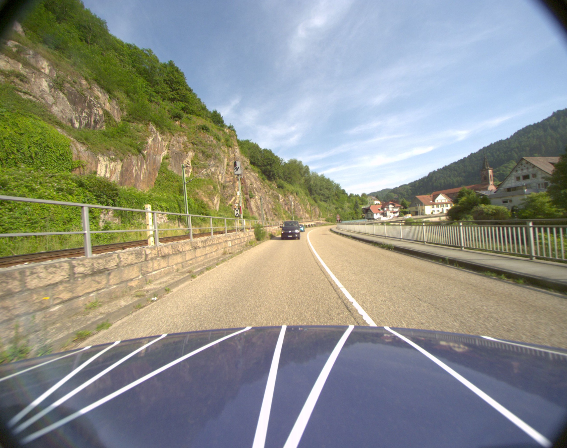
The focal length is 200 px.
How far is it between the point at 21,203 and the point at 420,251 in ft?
64.7

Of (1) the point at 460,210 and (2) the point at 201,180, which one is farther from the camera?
(1) the point at 460,210

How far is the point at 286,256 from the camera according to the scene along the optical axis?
1082 cm

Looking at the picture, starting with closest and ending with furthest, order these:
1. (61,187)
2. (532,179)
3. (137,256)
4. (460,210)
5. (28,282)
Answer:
1. (28,282)
2. (137,256)
3. (61,187)
4. (532,179)
5. (460,210)

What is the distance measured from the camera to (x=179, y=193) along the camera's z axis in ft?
82.0

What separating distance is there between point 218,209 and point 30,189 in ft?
87.2

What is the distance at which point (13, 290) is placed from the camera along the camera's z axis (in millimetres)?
2712

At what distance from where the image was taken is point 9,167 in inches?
510

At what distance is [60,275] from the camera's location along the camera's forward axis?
3.27m

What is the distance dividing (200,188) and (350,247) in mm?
28089

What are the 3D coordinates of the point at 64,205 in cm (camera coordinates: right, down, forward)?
(-1261, -116, 1140)

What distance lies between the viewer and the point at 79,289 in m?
3.51

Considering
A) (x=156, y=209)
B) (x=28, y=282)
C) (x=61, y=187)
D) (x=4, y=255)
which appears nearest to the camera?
(x=28, y=282)

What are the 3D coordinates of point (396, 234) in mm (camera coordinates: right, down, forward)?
(7692, 544, 13683)

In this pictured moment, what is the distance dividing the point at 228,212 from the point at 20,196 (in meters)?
28.5

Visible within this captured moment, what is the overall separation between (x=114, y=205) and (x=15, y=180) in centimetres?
429

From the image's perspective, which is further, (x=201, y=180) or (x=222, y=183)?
(x=222, y=183)

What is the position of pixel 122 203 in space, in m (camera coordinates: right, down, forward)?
(-11.82, -1.65, 14.53)

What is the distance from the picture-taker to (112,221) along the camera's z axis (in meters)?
14.2

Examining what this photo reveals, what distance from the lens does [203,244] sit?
8.41 meters

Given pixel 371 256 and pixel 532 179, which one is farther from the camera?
pixel 532 179

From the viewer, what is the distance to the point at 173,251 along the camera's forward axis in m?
6.33

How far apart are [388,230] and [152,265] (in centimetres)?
1473
